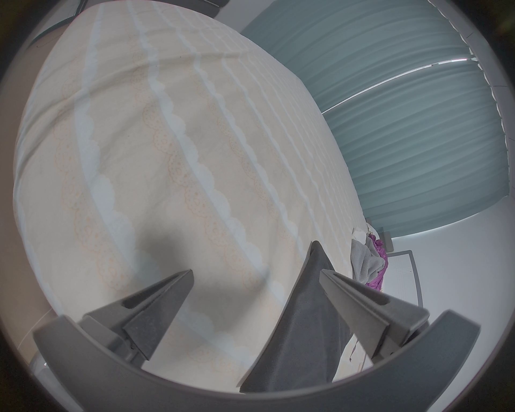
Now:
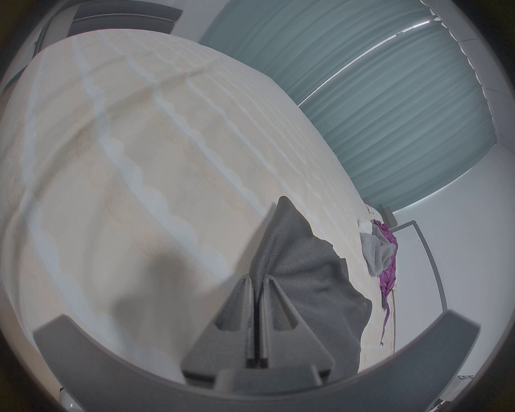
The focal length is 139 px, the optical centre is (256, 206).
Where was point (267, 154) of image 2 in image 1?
[275, 132]
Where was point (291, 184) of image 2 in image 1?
[291, 162]
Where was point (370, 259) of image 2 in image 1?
[357, 266]
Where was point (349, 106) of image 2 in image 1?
[371, 124]
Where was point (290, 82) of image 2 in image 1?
[319, 89]
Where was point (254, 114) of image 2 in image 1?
[273, 101]
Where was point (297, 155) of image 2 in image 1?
[305, 146]
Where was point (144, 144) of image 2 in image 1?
[180, 91]
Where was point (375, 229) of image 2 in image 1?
[369, 241]
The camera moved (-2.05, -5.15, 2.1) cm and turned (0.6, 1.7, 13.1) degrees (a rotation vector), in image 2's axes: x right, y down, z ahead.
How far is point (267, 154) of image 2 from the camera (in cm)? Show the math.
Same point in image 1: (275, 132)
Lens distortion: too large to triangulate
Depth by eye ≈ 21.7 cm
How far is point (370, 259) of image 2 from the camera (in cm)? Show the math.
Same point in image 1: (357, 266)
Lens distortion: too large to triangulate
Depth by eye ≈ 37.3 cm
